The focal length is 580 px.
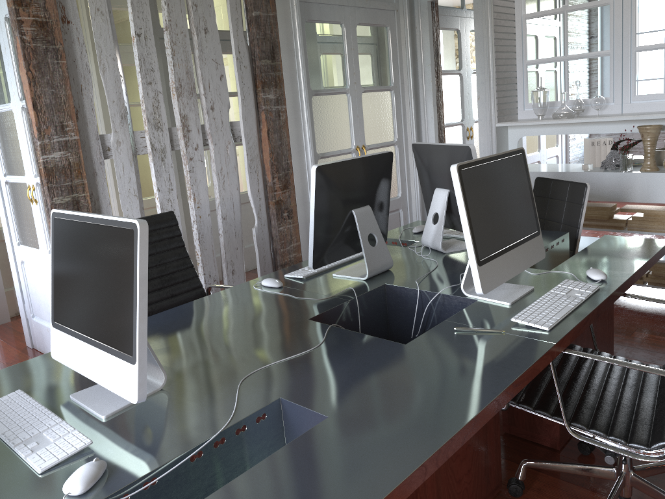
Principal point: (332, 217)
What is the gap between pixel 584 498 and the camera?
2.02 meters

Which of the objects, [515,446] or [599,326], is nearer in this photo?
[515,446]

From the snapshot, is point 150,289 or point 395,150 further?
point 395,150

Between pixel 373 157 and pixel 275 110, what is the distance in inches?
48.5

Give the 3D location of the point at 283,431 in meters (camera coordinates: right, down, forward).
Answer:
(-0.12, 0.53, 1.43)

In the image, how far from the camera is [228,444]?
1.31 m

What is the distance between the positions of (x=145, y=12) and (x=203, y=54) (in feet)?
1.22

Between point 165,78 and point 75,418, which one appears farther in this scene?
point 165,78

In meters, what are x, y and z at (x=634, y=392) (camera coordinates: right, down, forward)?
(0.98, 0.57, 1.86)

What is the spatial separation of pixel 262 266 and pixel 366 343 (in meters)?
1.87

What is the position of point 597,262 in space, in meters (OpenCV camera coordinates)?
(1.04, 0.18, 2.26)

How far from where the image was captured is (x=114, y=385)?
136 cm

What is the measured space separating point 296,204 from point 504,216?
185cm

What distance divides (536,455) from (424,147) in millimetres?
1395

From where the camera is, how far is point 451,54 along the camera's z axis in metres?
4.93

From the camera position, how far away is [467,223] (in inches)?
69.7

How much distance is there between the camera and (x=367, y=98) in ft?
13.6

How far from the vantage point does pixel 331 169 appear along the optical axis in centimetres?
219

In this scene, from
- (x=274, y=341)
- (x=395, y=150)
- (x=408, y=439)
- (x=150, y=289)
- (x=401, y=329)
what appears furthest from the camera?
(x=395, y=150)

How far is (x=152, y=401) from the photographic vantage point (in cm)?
146

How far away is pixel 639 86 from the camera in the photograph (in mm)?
3781

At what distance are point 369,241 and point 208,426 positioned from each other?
1295 mm

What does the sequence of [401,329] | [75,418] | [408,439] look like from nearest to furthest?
[408,439] < [75,418] < [401,329]
